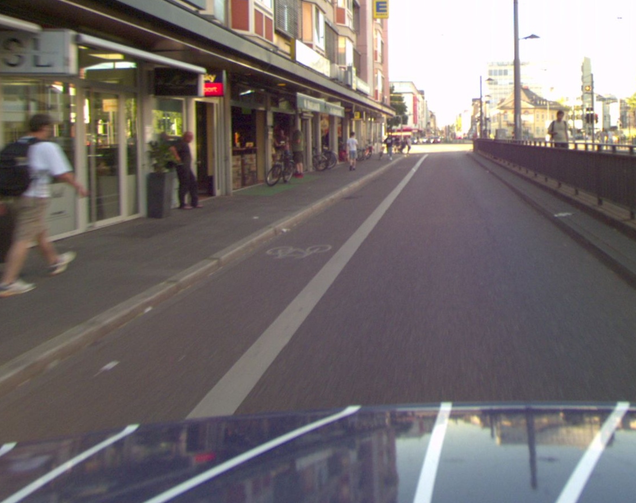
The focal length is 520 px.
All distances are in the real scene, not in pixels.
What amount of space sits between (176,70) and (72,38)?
176cm

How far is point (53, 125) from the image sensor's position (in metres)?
12.1

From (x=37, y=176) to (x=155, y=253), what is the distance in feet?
8.36

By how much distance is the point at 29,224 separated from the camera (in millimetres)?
5942

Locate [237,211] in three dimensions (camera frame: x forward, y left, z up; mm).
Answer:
(11850, 1580, 880)

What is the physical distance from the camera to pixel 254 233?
31.1 feet

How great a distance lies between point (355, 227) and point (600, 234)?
4540mm

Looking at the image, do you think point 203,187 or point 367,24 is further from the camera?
point 367,24

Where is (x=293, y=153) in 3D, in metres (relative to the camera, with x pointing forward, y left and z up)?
(18.56, 0.77, 3.36)

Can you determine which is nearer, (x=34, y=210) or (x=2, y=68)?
(x=34, y=210)

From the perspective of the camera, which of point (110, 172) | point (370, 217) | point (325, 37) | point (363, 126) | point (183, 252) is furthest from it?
point (363, 126)

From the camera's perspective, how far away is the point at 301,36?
61.1ft

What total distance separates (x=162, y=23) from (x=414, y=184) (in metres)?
10.9

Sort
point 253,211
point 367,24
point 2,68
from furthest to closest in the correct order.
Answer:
1. point 367,24
2. point 253,211
3. point 2,68

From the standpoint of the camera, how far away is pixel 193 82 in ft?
31.7

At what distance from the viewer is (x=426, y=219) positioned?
33.3ft

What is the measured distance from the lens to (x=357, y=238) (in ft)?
29.1

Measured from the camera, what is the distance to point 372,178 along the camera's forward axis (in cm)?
2028

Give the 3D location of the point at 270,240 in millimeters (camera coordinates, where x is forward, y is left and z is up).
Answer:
(9094, 679, 207)

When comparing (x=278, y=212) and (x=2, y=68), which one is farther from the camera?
(x=278, y=212)

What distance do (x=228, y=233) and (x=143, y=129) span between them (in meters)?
2.51

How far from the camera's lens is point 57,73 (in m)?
6.59

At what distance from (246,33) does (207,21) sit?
3620mm
